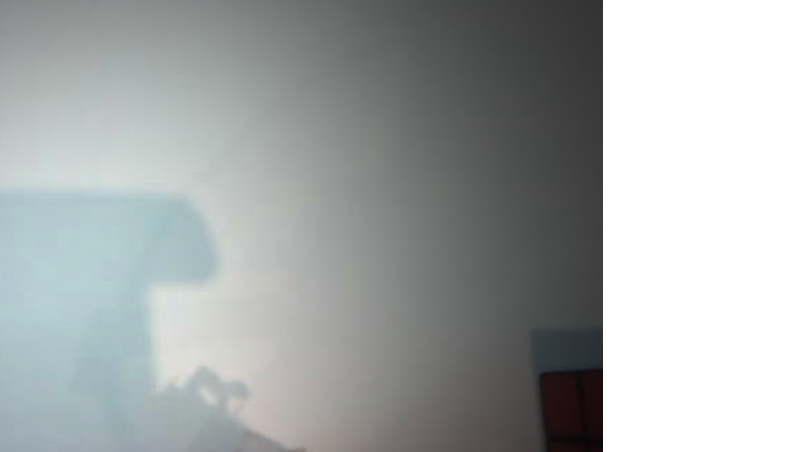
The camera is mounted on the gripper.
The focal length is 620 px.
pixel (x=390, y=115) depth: 19.6 centimeters
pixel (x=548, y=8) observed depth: 21.9 centimeters
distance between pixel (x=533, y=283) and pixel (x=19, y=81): 16.1 centimeters
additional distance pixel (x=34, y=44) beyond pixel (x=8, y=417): 2.6 centimeters
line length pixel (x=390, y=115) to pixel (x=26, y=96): 10.6 centimeters
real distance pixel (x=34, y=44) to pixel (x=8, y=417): 10.2 centimeters
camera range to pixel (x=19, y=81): 17.4 centimeters
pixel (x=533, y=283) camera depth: 19.2 centimeters
